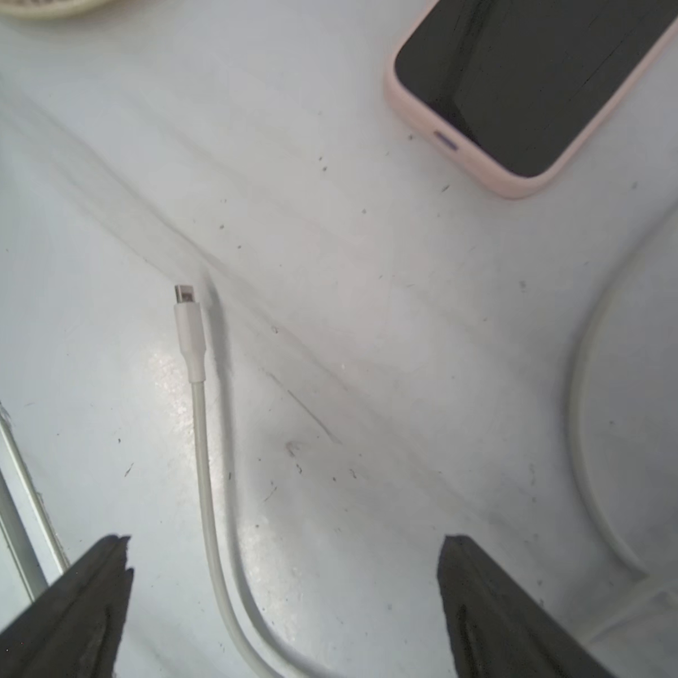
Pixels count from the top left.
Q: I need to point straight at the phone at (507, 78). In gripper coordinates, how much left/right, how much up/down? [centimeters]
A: It's 8.2 cm right and 10.6 cm up in the gripper's frame.
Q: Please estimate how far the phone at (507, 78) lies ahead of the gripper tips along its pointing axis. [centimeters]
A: Around 10.8 cm forward.
